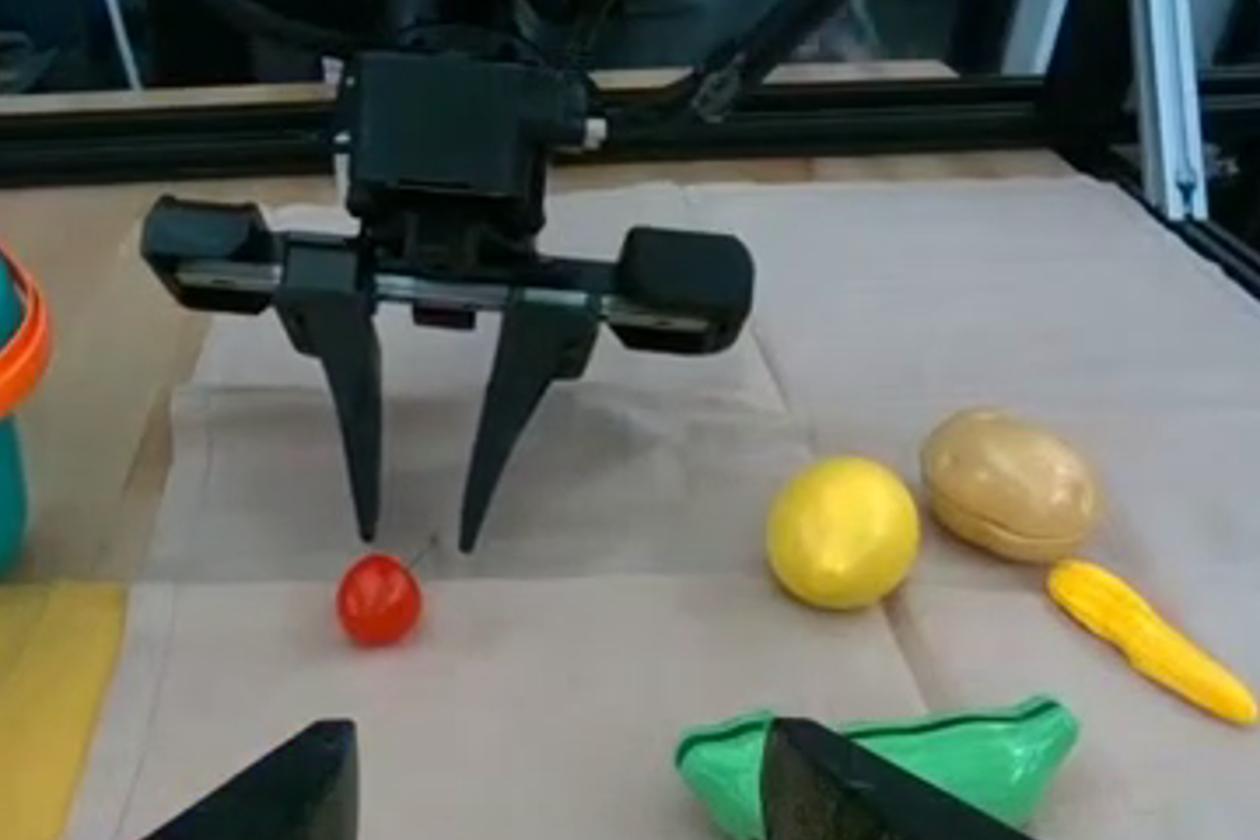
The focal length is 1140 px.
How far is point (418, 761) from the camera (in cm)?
29.5
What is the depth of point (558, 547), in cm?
36.3
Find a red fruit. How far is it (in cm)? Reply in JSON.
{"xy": [379, 596], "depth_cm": 32.3}
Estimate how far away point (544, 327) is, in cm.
33.1
